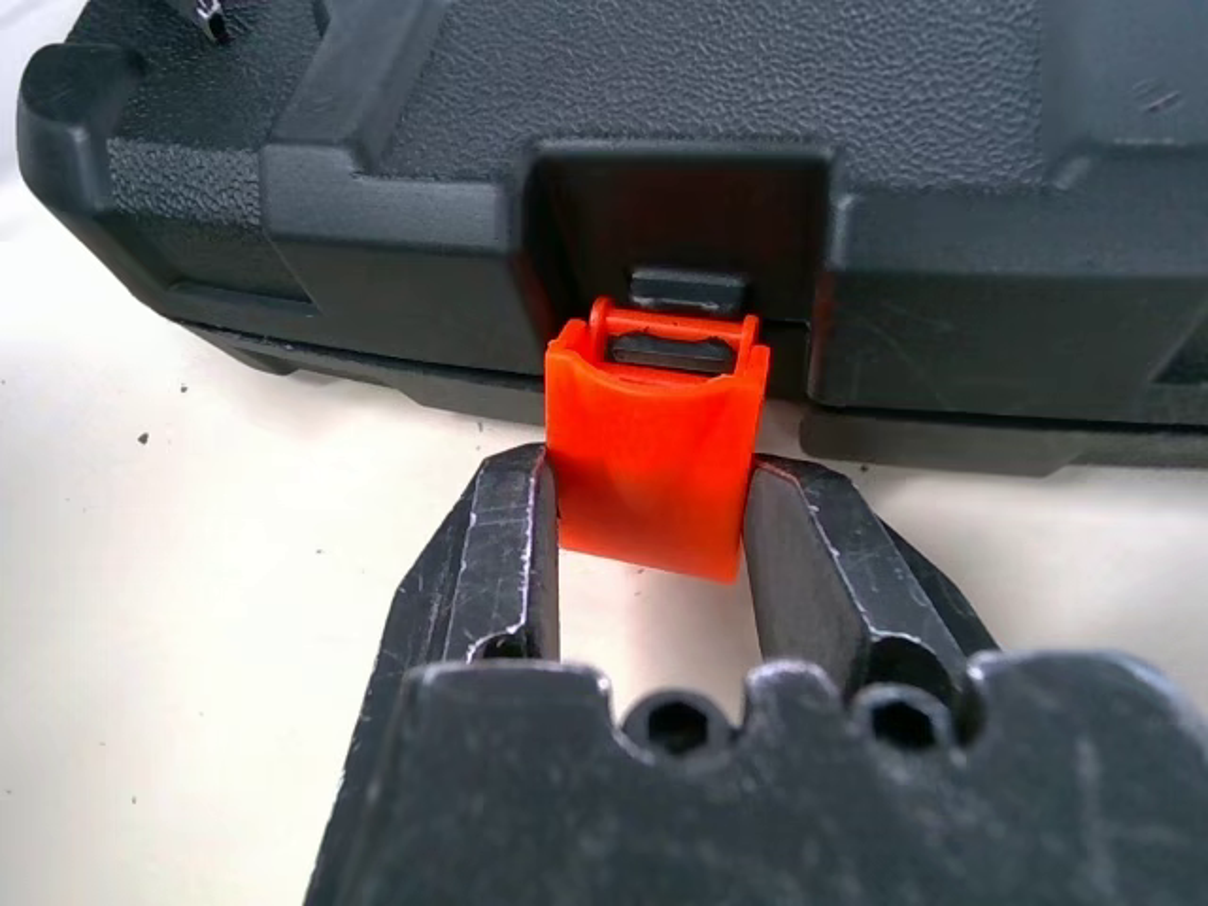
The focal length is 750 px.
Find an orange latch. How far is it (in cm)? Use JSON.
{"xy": [652, 444], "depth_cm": 9.6}
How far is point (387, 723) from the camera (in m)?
0.063
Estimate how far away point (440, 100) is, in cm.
10.1
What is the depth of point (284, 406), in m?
0.170
